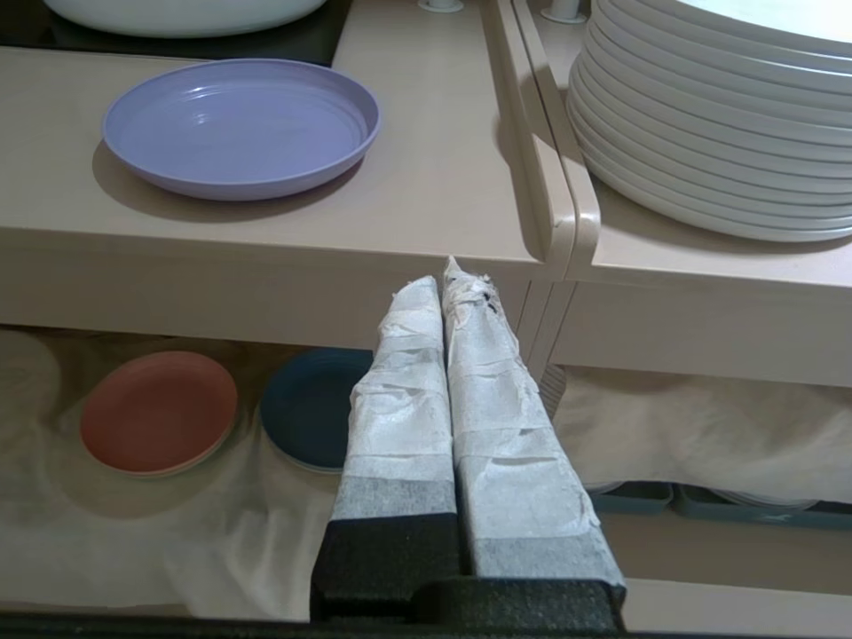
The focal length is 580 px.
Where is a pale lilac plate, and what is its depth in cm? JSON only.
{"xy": [235, 130], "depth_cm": 43.3}
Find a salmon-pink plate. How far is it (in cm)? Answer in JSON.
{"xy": [161, 409], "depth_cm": 75.4}
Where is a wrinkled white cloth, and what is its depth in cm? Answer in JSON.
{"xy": [768, 437], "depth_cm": 61.6}
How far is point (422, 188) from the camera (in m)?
0.393
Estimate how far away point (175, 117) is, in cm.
43.8
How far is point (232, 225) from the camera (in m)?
0.352
